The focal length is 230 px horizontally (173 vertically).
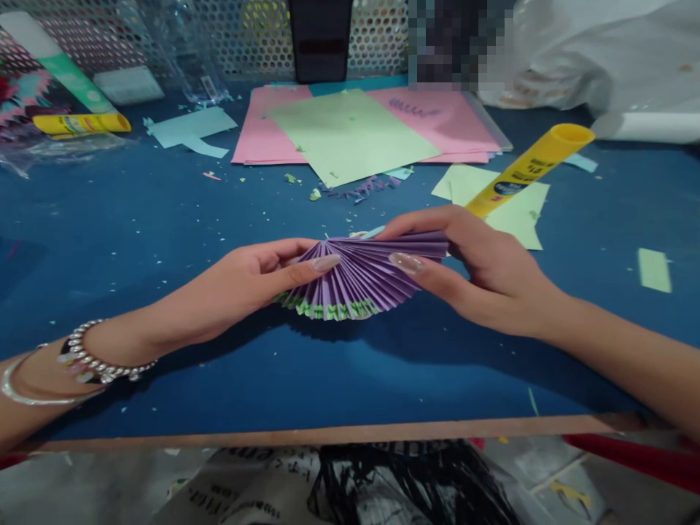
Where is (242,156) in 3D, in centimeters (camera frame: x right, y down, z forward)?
(-12.9, -16.7, 25.7)

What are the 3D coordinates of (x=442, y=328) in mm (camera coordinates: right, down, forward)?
(71, 70, 193)

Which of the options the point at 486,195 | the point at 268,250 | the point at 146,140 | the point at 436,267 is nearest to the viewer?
the point at 436,267

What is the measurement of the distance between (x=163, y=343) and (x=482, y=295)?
0.578ft

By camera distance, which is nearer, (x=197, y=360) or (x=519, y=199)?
(x=197, y=360)

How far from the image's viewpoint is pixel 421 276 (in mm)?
127

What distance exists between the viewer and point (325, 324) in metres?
0.182

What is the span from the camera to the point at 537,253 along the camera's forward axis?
23.7 cm

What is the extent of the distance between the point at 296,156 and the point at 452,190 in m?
0.184

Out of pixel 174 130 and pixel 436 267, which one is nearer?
pixel 436 267

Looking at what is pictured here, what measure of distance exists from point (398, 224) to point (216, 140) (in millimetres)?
310

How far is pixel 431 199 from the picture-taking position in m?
0.257

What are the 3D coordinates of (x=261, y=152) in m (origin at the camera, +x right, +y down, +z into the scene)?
(-0.107, -0.175, 0.263)

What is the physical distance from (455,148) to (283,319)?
31.8cm

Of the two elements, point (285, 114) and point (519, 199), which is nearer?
point (519, 199)

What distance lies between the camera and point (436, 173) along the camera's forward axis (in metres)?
0.276

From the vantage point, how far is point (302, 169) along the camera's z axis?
0.856 feet

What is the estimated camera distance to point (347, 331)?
0.182 metres

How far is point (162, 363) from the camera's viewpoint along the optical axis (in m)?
0.151

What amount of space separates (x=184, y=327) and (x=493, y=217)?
292 millimetres

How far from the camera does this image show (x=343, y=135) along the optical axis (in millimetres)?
288

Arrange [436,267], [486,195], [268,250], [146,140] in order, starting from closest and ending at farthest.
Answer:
[436,267], [268,250], [486,195], [146,140]

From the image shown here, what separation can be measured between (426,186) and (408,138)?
98mm
